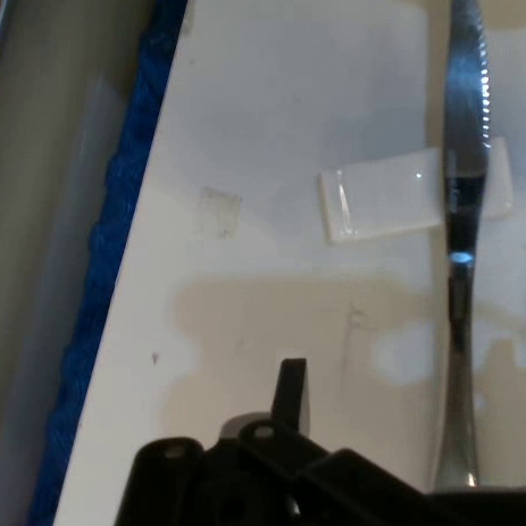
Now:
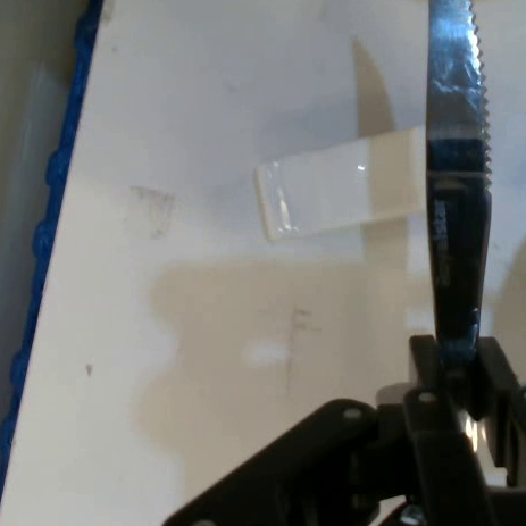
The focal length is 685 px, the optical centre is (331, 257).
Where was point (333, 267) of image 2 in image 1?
[387, 270]
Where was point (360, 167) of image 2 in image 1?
[418, 175]
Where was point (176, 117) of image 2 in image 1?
[247, 126]
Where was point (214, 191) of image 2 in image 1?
[278, 195]
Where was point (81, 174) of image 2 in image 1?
[156, 176]
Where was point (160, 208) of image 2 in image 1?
[228, 210]
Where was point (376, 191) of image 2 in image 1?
[433, 200]
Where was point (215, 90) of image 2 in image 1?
[284, 102]
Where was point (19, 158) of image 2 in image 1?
[76, 162]
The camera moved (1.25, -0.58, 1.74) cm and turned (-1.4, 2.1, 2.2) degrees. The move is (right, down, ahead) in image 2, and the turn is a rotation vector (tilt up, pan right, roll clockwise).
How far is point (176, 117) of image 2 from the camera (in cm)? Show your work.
Same point in image 1: (247, 126)
Lens distortion: small
With the camera's turn undone = (247, 126) rotated by (1.4, -2.1, -2.2) degrees = (216, 112)
Parallax in x = 216 - 176 = 40 px
Pixels from centre = 216 - 331 = -115 px
Depth = (focal length × move right - pixels from centre × move ahead) / parallax = (685 × 1.25 - (-115) × 1.74) / 40 = (856.25 - (-200.1)) / 40 = 1056.35 / 40 = 26.4 cm
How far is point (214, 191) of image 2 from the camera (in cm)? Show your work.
Same point in image 1: (278, 195)
Lens distortion: small
With the camera's turn undone = (278, 195) rotated by (1.4, -2.1, -2.2) degrees = (250, 180)
Parallax in x = 250 - 214 = 36 px
Pixels from centre = 250 - 331 = -81 px
Depth = (focal length × move right - pixels from centre × move ahead) / parallax = (685 × 1.25 - (-81) × 1.74) / 36 = (856.25 - (-140.94)) / 36 = 997.19 / 36 = 27.7 cm
